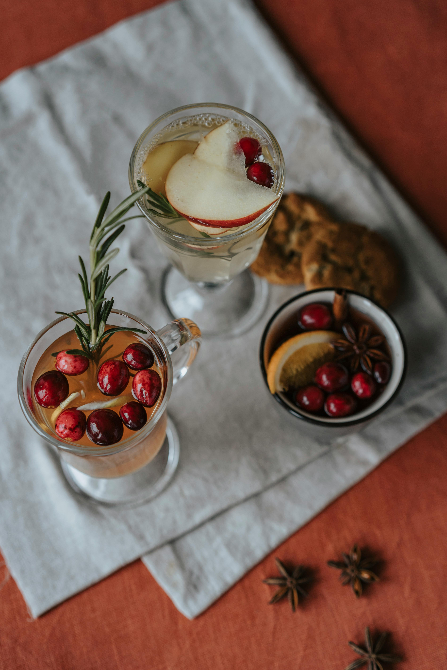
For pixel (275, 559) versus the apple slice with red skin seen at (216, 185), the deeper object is pixel (275, 559).
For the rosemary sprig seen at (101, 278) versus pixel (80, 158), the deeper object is pixel (80, 158).
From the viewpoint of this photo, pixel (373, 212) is 20.0 in away.
